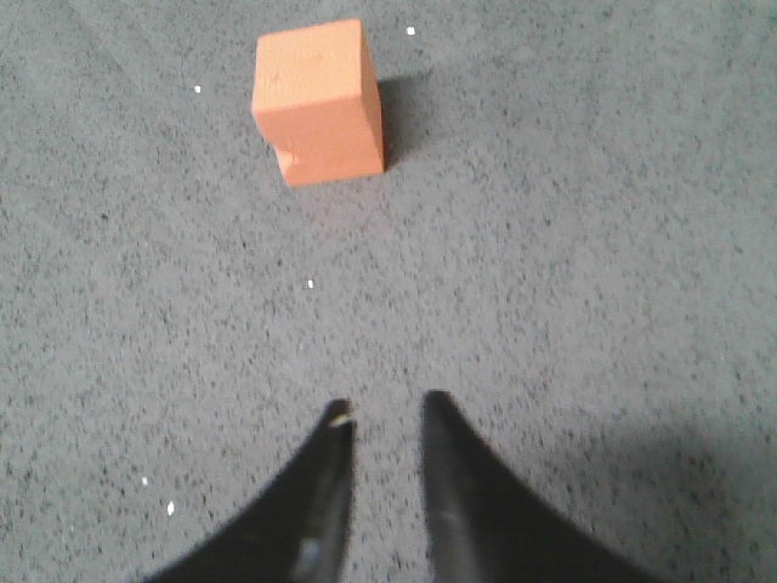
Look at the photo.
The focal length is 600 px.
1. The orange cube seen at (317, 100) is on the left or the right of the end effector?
Left, as far as I can tell.
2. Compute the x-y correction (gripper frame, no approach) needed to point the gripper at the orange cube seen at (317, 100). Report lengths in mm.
It's 39 mm to the left and 48 mm up.
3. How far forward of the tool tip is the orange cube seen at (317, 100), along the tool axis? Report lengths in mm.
It's 219 mm.
